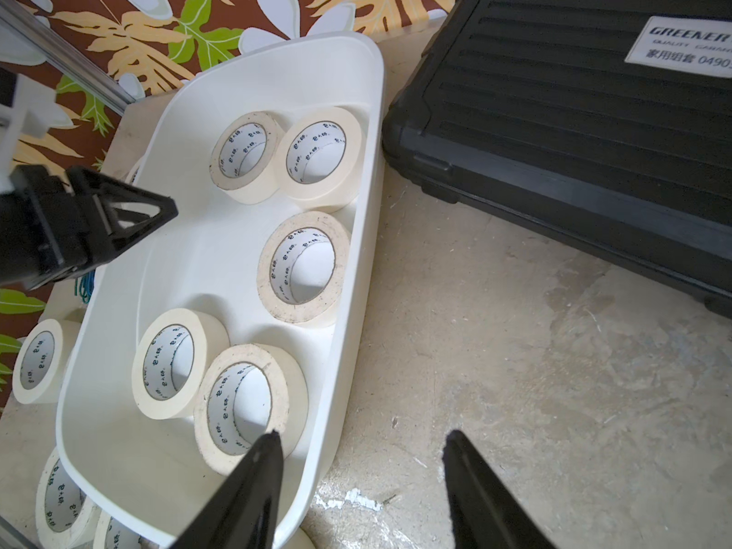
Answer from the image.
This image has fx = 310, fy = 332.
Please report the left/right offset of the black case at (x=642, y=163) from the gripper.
Right 18.3 cm
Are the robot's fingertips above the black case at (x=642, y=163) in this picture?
No
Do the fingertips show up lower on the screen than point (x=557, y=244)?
Yes
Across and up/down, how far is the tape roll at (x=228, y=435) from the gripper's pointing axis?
Left 13.8 cm, then down 19.7 cm
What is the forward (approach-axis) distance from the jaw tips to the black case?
Roughly 14.8 cm
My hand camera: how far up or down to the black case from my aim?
Up 5.9 cm
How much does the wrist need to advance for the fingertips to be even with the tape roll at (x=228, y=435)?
Roughly 15.4 cm
